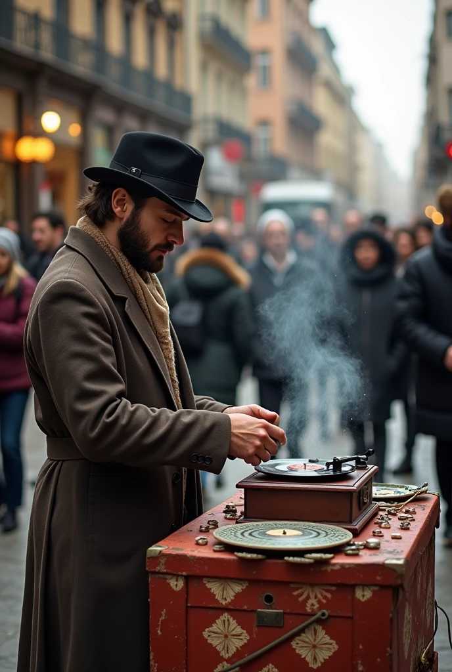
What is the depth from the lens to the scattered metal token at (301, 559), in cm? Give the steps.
Opposite edges: (284, 559), (315, 559)
Physical span parallel to the image plane ≈ 7.7 cm
Span in pixels = 315 - 284 = 31 px
Focal length ≈ 1040 px
Depth = focal length · physical span / span in pixels = 1040 · 7.7 / 31 = 258.3 cm
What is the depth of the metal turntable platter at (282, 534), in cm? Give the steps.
Opposite edges: (213, 534), (352, 538)
Physical span parallel to the image plane ≈ 36.6 cm
Span in pixels = √((352 - 213)² + (538 - 534)²) = 139 px
Depth = focal length · physical span / span in pixels = 1040 · 36.6 / 139 = 273.8 cm
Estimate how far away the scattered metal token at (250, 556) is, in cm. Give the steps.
Opposite edges: (234, 554), (265, 558)
Physical span parallel to the image plane ≈ 8.0 cm
Span in pixels = √((265 - 234)² + (558 - 554)²) = 31 px
Depth = focal length · physical span / span in pixels = 1040 · 8.0 / 31 = 268.4 cm
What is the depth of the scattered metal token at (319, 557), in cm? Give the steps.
Opposite edges: (304, 556), (333, 557)
Physical span parallel to the image plane ≈ 7.2 cm
Span in pixels = √((333 - 304)² + (557 - 556)²) = 29 px
Depth = focal length · physical span / span in pixels = 1040 · 7.2 / 29 = 258.2 cm
